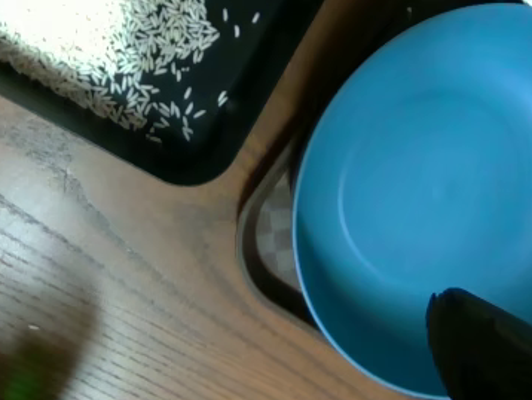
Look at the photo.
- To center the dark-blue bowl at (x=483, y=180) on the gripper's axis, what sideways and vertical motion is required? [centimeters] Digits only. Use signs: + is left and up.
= [-17.0, -7.1]
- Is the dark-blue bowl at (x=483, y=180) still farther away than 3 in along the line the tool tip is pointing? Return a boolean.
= True
